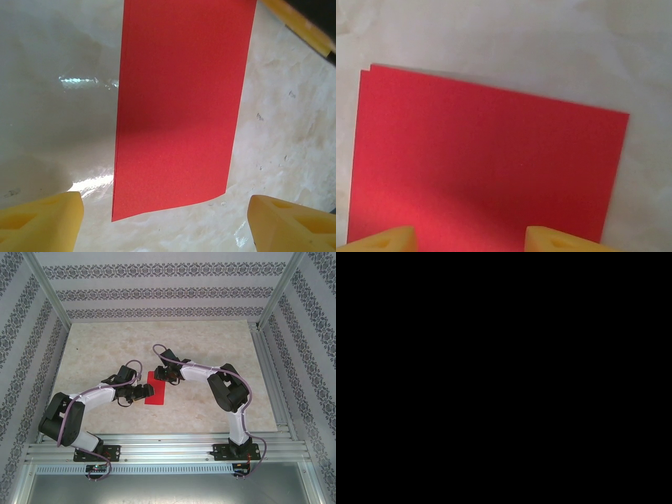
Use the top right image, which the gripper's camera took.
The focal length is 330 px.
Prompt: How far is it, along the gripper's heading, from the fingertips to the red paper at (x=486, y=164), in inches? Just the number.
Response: 0.9

